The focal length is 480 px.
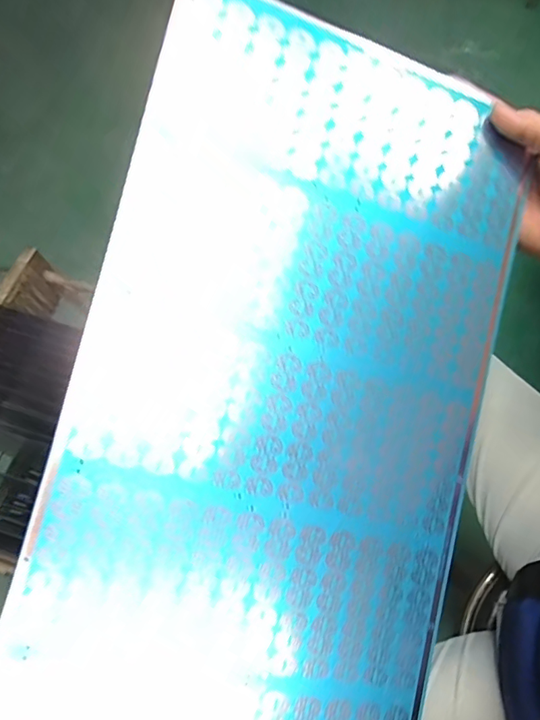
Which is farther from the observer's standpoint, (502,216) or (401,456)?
(502,216)

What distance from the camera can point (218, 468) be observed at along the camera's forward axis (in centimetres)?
29.3

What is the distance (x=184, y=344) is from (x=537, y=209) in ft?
0.897

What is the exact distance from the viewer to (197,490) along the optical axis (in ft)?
0.950

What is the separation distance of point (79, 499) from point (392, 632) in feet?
0.669

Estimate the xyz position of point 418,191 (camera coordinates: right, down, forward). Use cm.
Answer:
(10.5, -10.7, 34.6)

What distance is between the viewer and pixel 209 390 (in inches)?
11.96

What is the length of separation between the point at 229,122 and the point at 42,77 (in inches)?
60.36

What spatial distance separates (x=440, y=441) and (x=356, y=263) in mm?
130

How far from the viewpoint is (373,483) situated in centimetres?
29.6

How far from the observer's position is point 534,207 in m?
0.360

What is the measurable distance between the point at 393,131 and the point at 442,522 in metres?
0.264

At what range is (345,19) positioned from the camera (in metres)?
1.889

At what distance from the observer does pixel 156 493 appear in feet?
0.943

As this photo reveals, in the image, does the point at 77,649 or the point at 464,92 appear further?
the point at 464,92

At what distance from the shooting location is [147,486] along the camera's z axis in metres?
0.288

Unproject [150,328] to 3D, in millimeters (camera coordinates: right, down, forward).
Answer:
(-65, -11, 310)

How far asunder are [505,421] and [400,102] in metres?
0.324

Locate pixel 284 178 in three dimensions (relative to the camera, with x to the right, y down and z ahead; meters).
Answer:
(0.015, -0.105, 0.339)

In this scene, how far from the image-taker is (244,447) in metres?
0.298

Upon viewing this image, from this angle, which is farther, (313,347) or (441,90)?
(441,90)
